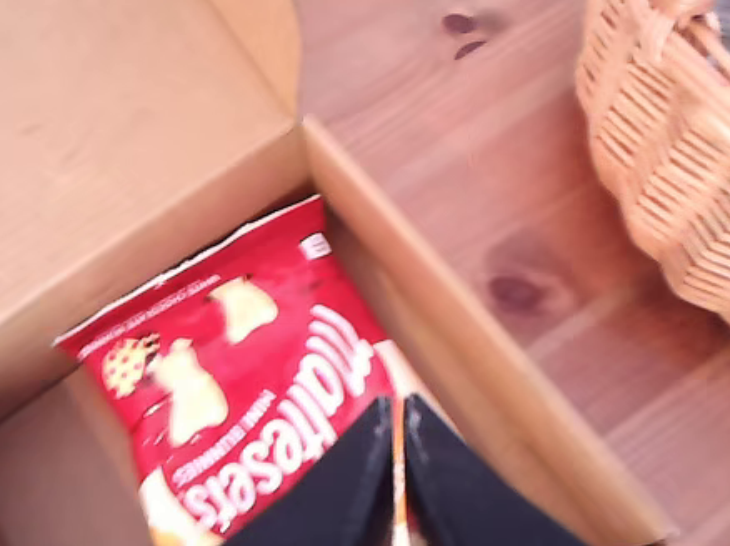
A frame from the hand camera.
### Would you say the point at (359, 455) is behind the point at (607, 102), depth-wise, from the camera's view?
Nope

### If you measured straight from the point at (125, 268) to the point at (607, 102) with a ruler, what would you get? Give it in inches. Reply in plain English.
It's about 7.7 inches.

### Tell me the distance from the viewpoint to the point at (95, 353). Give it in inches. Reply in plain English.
Depth: 12.0 inches.

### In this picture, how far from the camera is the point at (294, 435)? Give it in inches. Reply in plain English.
Approximately 11.0 inches.

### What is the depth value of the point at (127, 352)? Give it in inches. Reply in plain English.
Roughly 11.8 inches from the viewpoint.

